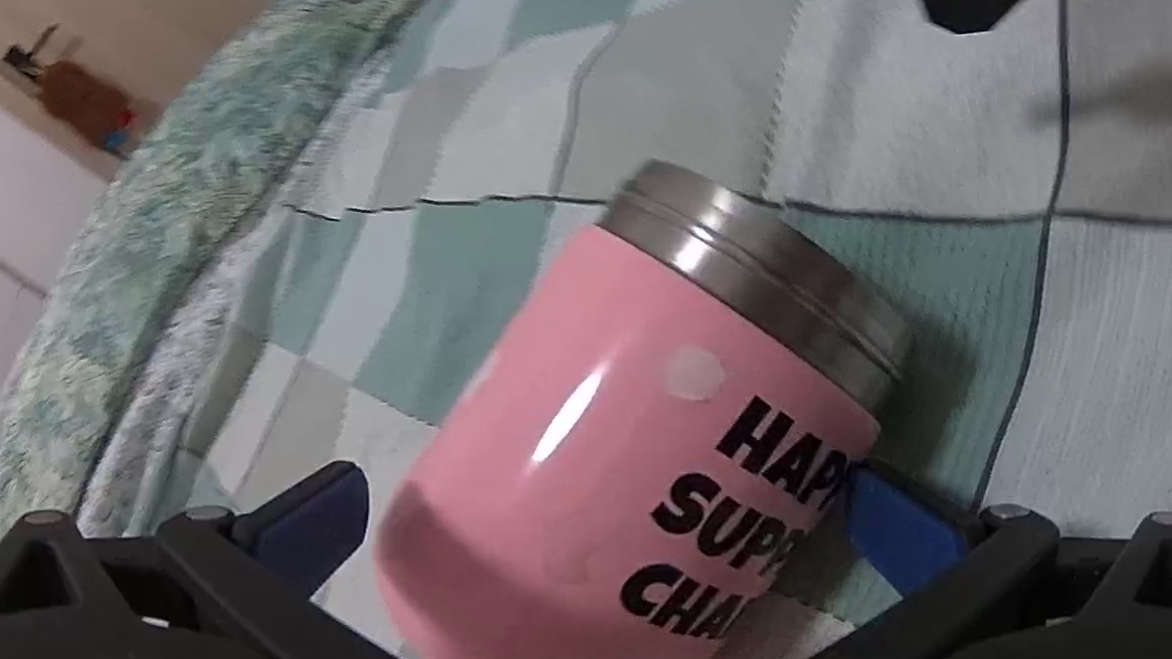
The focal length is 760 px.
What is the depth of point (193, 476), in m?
0.457
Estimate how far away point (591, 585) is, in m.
0.126
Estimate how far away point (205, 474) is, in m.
0.448
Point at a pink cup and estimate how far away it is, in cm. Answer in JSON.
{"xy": [664, 421], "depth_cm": 12.8}
